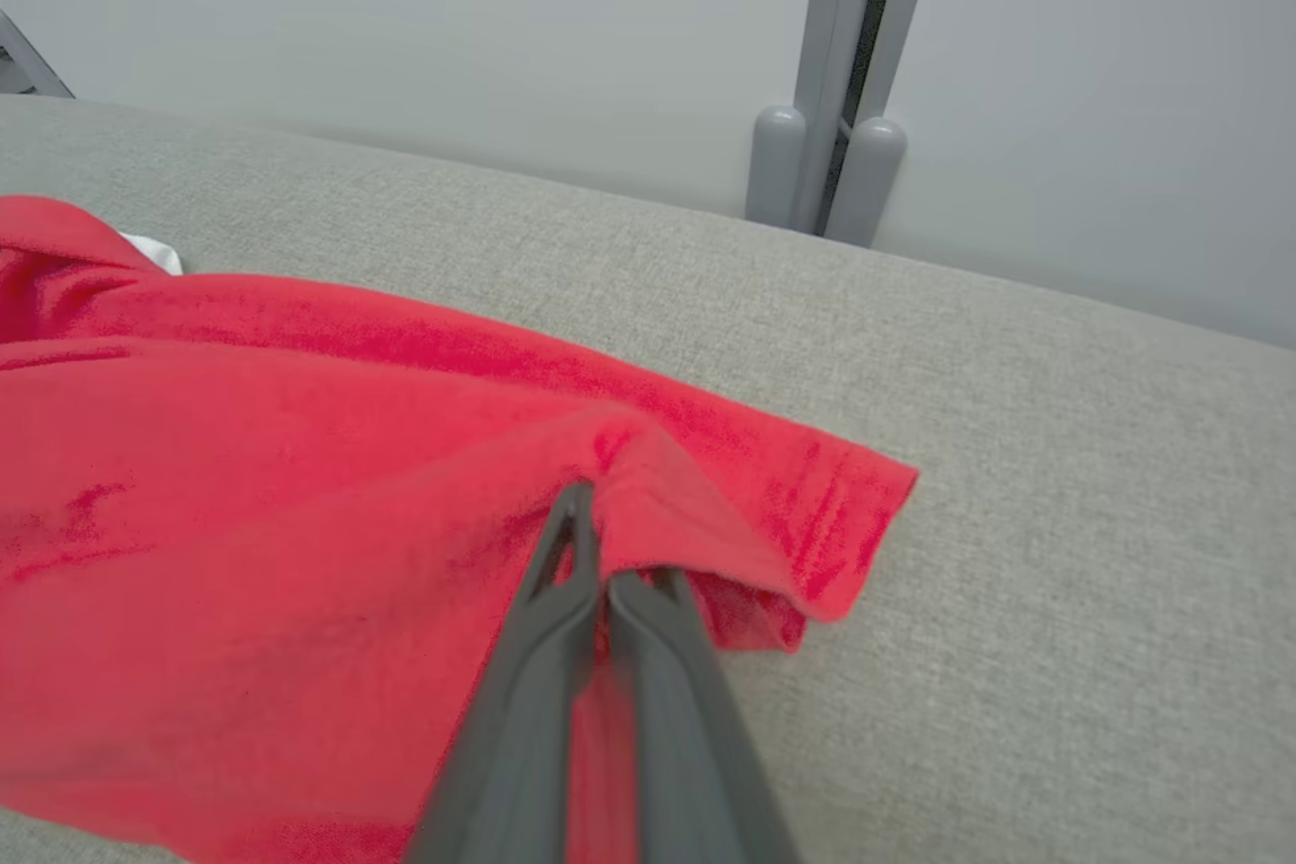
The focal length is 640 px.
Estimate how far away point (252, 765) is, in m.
0.14
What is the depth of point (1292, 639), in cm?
15.7
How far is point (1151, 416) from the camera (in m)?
0.20
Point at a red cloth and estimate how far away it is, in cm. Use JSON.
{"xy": [160, 505], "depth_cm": 17.2}
